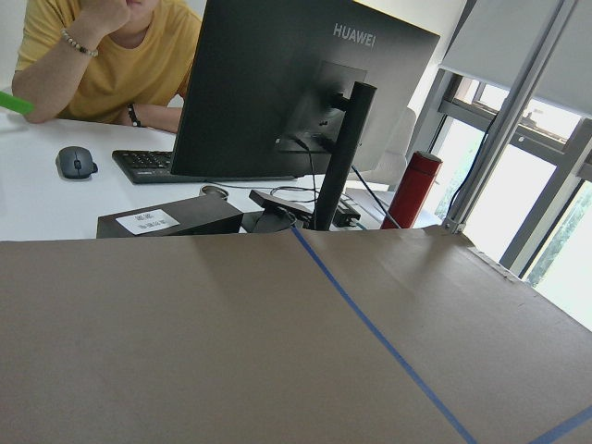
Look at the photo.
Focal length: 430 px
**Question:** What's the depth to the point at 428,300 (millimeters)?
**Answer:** 623 mm

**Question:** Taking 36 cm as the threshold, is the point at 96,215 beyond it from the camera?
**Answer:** yes

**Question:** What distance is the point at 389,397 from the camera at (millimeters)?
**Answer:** 435 mm

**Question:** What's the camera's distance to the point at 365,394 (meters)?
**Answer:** 0.429 m

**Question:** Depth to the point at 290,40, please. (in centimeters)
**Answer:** 63.1 cm

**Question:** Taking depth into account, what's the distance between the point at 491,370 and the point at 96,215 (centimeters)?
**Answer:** 65.0 cm

